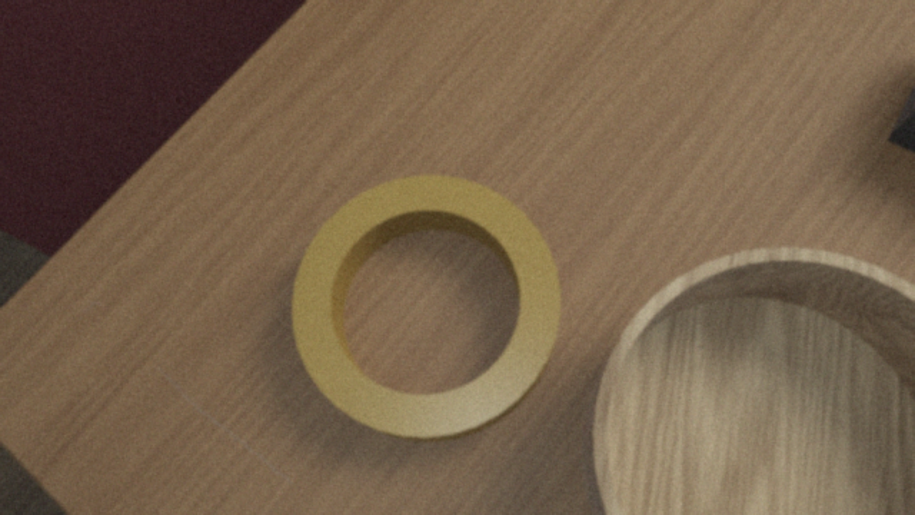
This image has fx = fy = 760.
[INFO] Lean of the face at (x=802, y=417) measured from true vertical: 90 deg
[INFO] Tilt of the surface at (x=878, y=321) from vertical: 0 deg
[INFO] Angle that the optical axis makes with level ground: 71 deg
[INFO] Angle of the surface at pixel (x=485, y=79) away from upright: 90 deg
